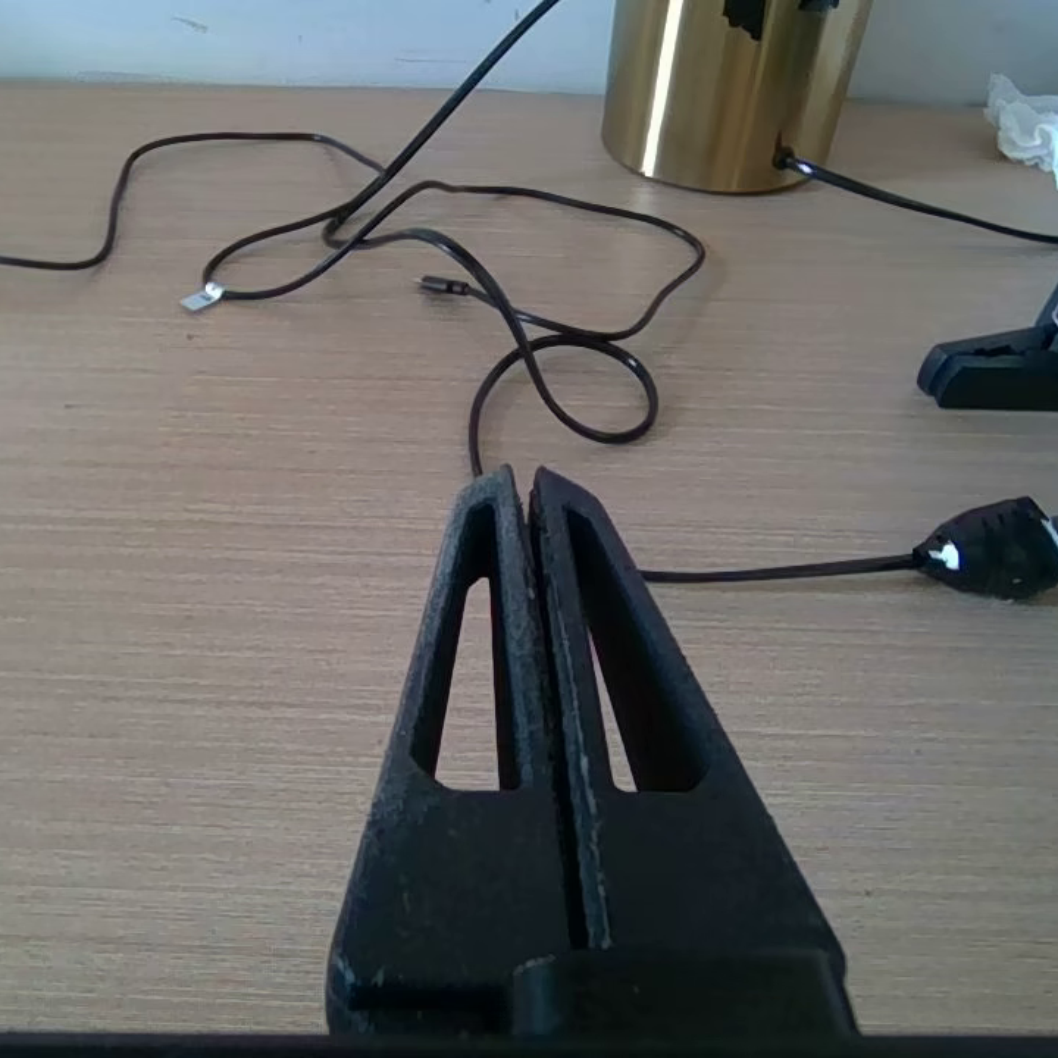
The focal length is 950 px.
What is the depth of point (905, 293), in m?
0.426
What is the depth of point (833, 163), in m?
0.500
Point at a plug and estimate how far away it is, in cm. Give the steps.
Pixel: (999, 553)
Edge pixels: (989, 504), (1016, 599)
Span in pixels = sqrt((1016 - 989)**2 + (599 - 504)**2) = 99 px
Actual span ~ 3.2 cm
Depth = focal length * actual span / span in pixels = 950 * 3.2 / 99 = 30.7 cm
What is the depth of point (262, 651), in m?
0.291
